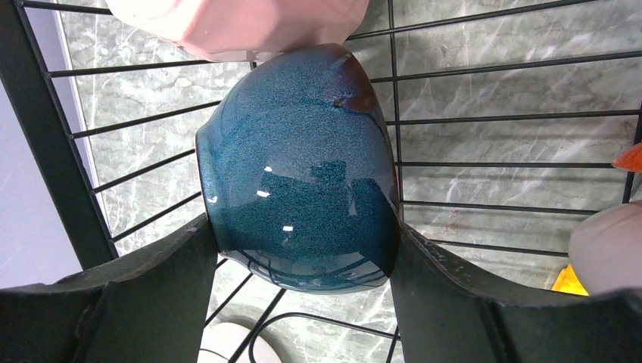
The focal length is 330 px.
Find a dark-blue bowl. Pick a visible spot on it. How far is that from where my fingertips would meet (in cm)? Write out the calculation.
Where the fingertips would meet: at (306, 222), depth: about 14.9 cm
Dark-blue bowl: at (295, 151), depth: about 10.8 cm
Forward = object depth - fingertip depth = 10.8 - 14.9 = -4.1 cm
Right of the fingertips: about -0.2 cm
Down from the fingertips: about -2.8 cm
Total distance = sqrt(forward^2 + right^2 + down^2) = sqrt((-4.1)^2 + (-0.2)^2 + (-2.8)^2) = 5.0 cm
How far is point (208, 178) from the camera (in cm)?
11.7
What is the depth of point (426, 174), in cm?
22.5
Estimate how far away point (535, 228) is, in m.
0.207
